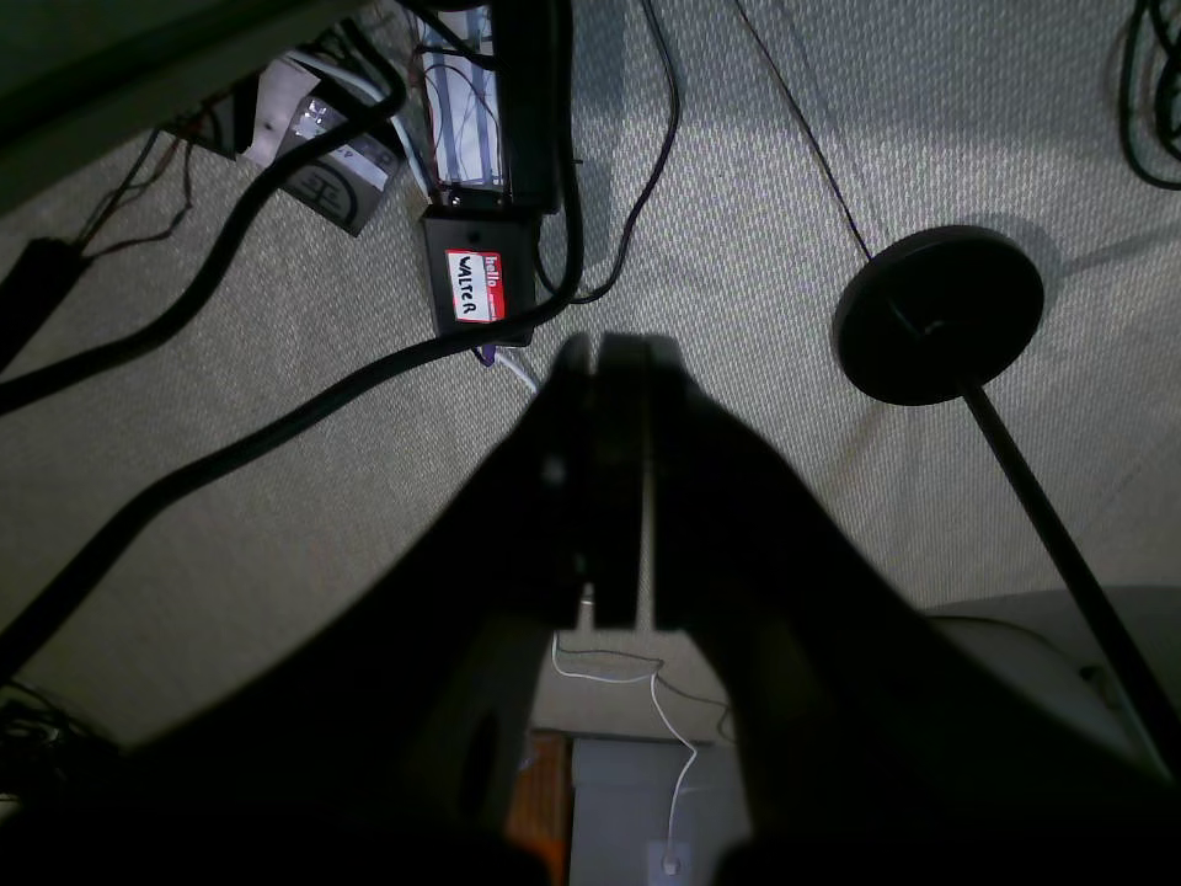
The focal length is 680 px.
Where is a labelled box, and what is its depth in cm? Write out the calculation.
Location: (476, 287)
Opposite edges: (478, 211), (478, 323)
Size in the image = 323 - 211 = 112 px
Physical size ≈ 9.7 cm
Distance = focal length * physical size / size in the image = 680 * 9.7 / 112 = 58.9 cm
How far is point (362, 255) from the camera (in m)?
0.602
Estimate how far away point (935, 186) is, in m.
0.576
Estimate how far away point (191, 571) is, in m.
0.901
